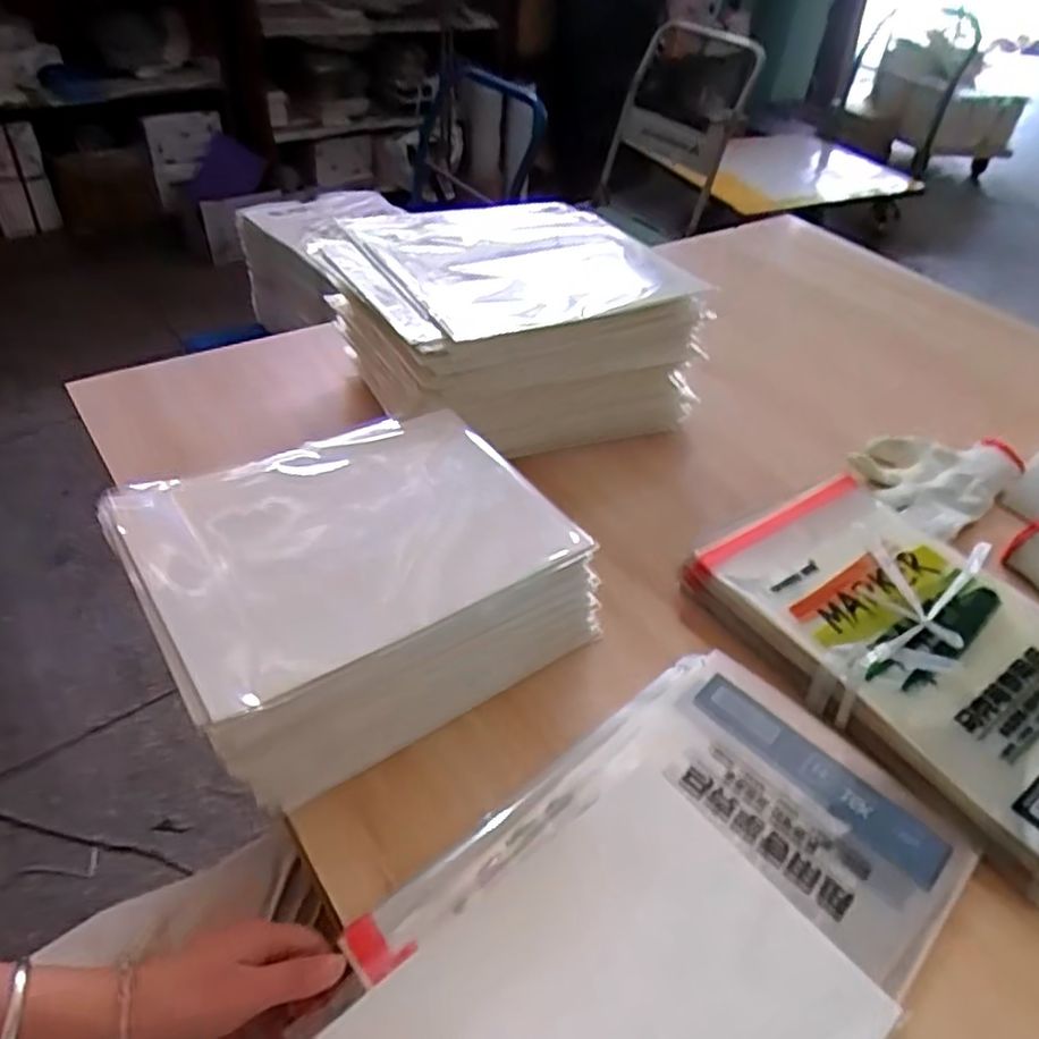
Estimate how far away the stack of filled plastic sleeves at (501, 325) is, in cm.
82.2
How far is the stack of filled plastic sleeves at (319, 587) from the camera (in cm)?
56.2
